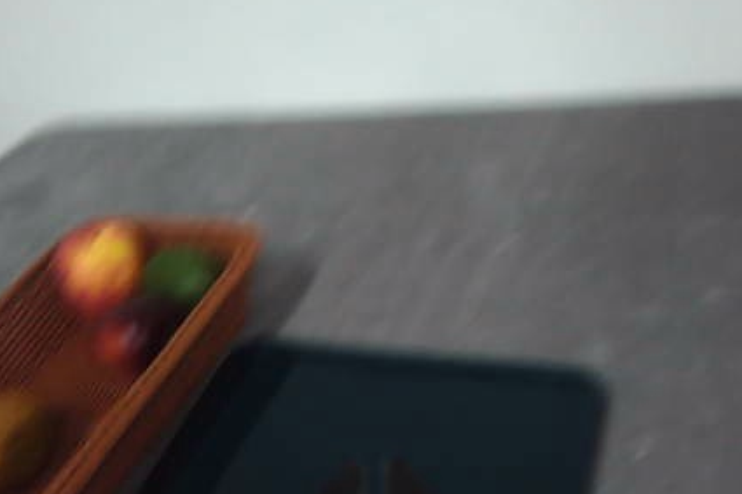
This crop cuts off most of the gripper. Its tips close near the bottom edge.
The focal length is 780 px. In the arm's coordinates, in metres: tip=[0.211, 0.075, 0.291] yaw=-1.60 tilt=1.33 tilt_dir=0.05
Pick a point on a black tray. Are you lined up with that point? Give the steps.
Black tray: at (391, 445)
Where the gripper would land, going straight down: below the picture
Offset right in the picture ~ -0.059 m
Offset up in the picture ~ 0.252 m
Picture right, in the arm's axes = (cos(yaw), sin(yaw)) = (cos(-1.60), sin(-1.60)) = (-0.029, -1.000)
Picture up, in the arm's axes = (-sin(yaw), cos(yaw)) = (1.000, -0.029)
Move = offset right * picture right + offset up * picture up = -0.059 * (-0.029, -1.000) + 0.252 * (1.000, -0.029) = (0.254, 0.052) m
New position = tip + move = (0.211, 0.075) + (0.254, 0.052) = (0.465, 0.127) m
Distance to move = sqrt(0.254**2 + 0.052**2) = 0.259 m
Lined up (within 0.02 m)? 0.259 >= 0.02, so no
